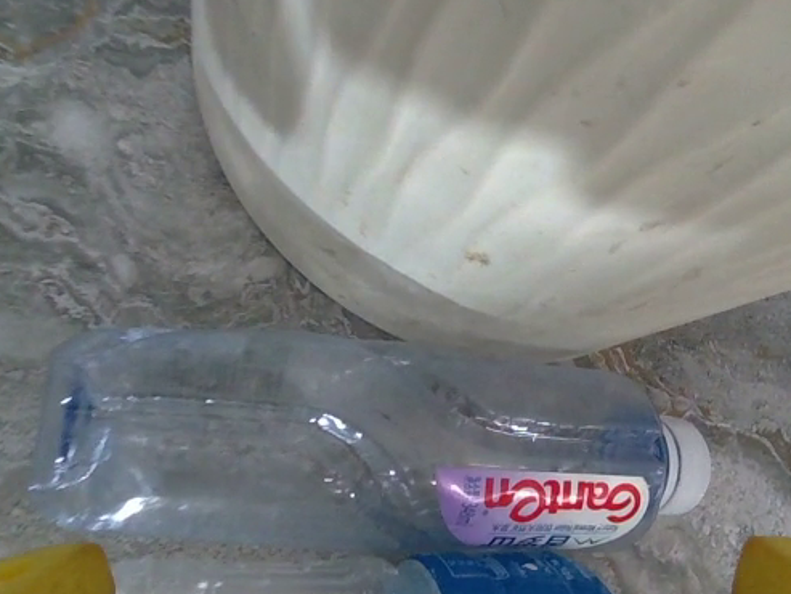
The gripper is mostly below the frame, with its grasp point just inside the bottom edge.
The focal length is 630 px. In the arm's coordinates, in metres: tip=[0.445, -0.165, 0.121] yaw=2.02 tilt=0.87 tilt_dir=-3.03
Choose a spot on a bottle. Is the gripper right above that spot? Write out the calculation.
Bottle: at (283, 439)
Spot straight below the gripper: (291, 575)
Gap right in the image ≈ -0.013 m
Gap up in the image ≈ 0.028 m
Image right, in the arm's axes = (cos(yaw), sin(yaw)) = (cos(2.02), sin(2.02)) = (-0.434, 0.901)
Image up, in the arm's axes = (-sin(yaw), cos(yaw)) = (-0.901, -0.434)
Move = gap right · image right + gap up · image up = -0.013 · (-0.434, 0.901) + 0.028 · (-0.901, -0.434) = (-0.020, -0.024) m
Target = tip + move = (0.445, -0.165) + (-0.020, -0.024) = (0.425, -0.189) m
Distance to move = √((-0.020)² + (-0.024)²) = 0.031 m
Lined up (within 0.02 m)? 0.031 ≥ 0.02, so no
